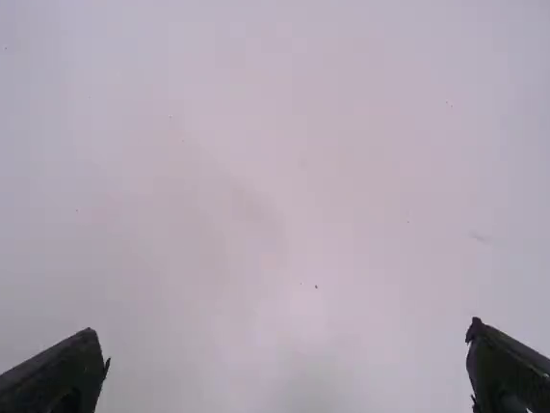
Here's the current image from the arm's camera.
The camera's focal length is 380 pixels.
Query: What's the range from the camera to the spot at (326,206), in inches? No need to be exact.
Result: Depth: 7 inches.
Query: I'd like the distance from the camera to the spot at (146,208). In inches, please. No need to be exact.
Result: The camera is 6 inches from the spot at (146,208).
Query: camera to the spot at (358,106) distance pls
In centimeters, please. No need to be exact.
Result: Somewhere near 21 centimeters.
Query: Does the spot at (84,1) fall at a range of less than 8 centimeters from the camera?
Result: no
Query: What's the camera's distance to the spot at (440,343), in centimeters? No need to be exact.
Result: Looks like 16 centimeters.
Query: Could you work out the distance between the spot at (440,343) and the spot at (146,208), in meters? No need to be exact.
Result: Just about 0.14 meters.
